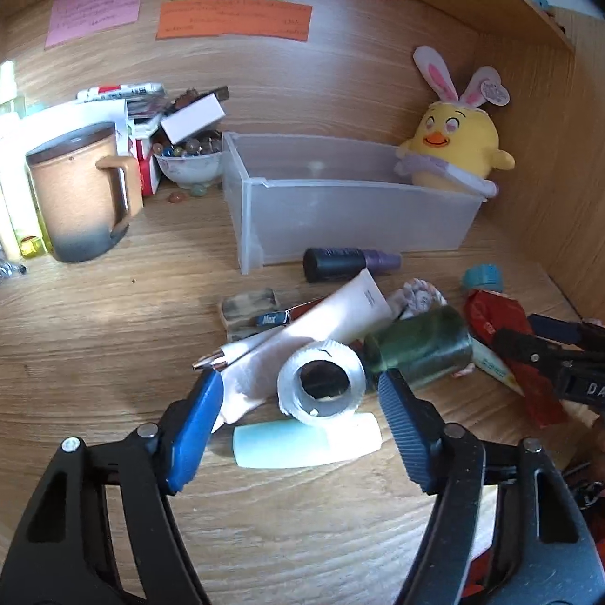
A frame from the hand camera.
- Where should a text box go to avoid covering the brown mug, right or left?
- right
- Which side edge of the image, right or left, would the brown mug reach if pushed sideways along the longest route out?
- right
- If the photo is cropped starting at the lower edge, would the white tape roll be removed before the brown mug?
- yes
